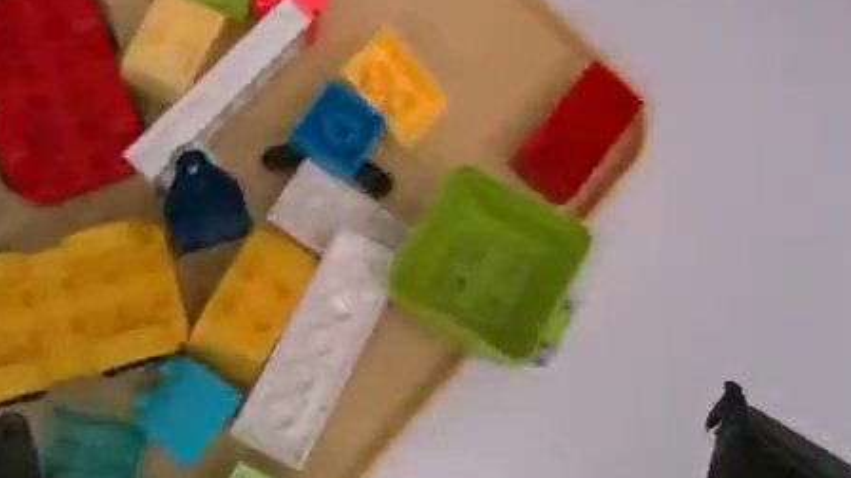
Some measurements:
Input: Teleop check — nudging the hand 300mm forward, would it still be short of the green tub-like block located at x=485, y=266? Answer yes or no.
Output: no
Input: sideways move needed to align with the red block located at x=580, y=131? A rough figure will do.
Output: The TCP must translate sideways to align with the red block located at x=580, y=131, by 96mm to the right.
Input: Identify whether the yellow wheeled block located at x=61, y=317 is left or right of the gripper in the image.
Output: To center on the yellow wheeled block located at x=61, y=317, the arm must translate left.
Input: Tell me the gap between the fingertips and the smaller yellow block located at x=253, y=298. A rough figure will do.
Output: Measured from the fingertips, the smaller yellow block located at x=253, y=298 is 218mm away.
Input: Is the tool tip left of the long white block located at x=320, y=357? Answer yes or no.
Output: no
Input: Does the green tub-like block located at x=485, y=266 lie on the left-hand or right-hand side of the gripper?
Output: From the hand's current position, the green tub-like block located at x=485, y=266 is to the right.
